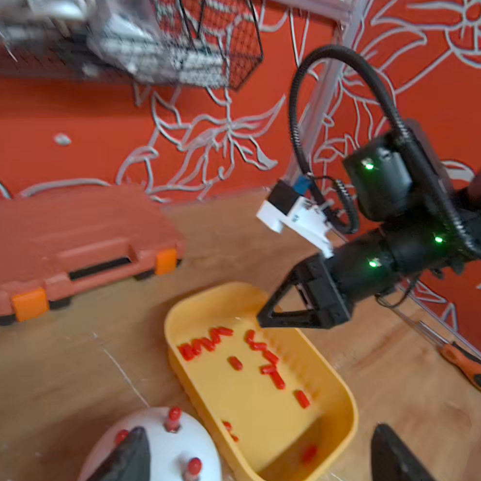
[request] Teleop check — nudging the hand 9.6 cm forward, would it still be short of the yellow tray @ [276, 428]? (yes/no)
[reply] Yes.
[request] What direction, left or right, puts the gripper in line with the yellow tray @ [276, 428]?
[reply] Right.
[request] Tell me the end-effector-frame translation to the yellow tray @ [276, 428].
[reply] 2.3 cm to the right, then 27.6 cm down, then 21.1 cm forward.
